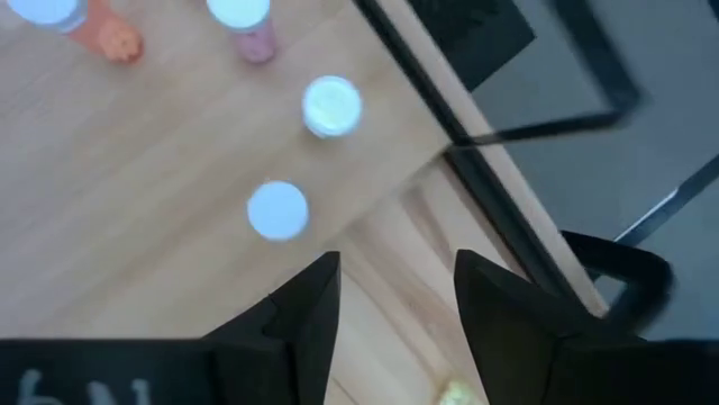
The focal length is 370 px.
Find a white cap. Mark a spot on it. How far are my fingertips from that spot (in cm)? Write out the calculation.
Where the fingertips would meet: pixel (402, 265), depth ~ 10.9 cm
White cap: pixel (333, 99), depth ~ 16.3 cm
Forward = object depth - fingertip depth = 16.3 - 10.9 = 5.4 cm
Right of the fingertips ~ -2.6 cm
Down from the fingertips ~ -6.5 cm
Total distance = sqrt(forward**2 + right**2 + down**2) = sqrt(5.4**2 + (-2.6)**2 + (-6.5)**2) = 8.8 cm
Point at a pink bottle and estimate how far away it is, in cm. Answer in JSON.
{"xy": [248, 29], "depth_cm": 15.9}
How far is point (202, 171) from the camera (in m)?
0.21
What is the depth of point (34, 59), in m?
0.20
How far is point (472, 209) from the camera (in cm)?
29.3
